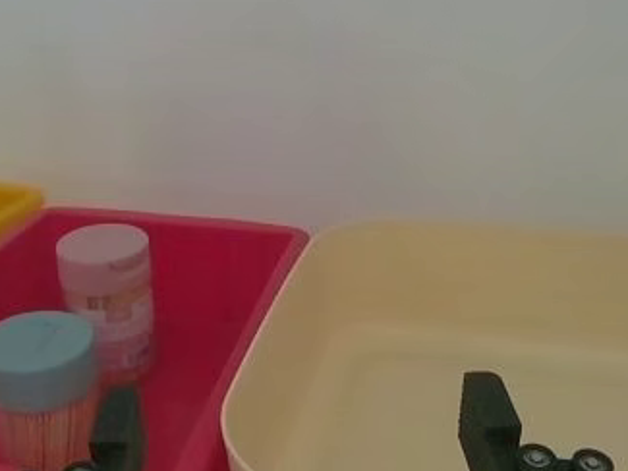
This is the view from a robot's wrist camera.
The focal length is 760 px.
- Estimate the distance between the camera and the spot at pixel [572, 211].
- 0.483 meters
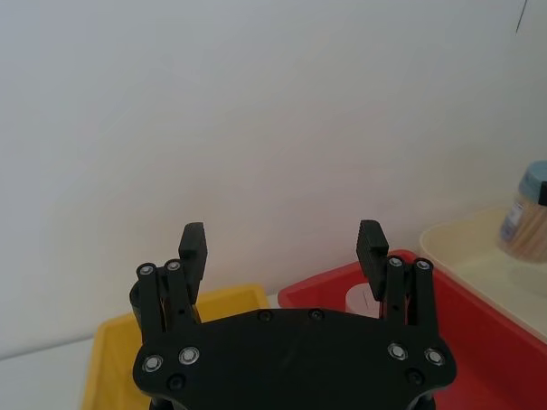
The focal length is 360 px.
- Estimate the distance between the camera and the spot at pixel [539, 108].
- 0.479 meters
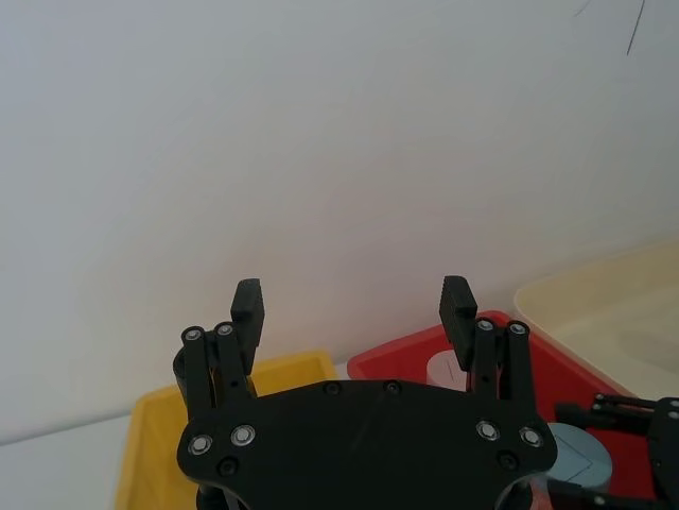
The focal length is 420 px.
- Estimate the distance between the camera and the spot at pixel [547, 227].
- 0.502 meters
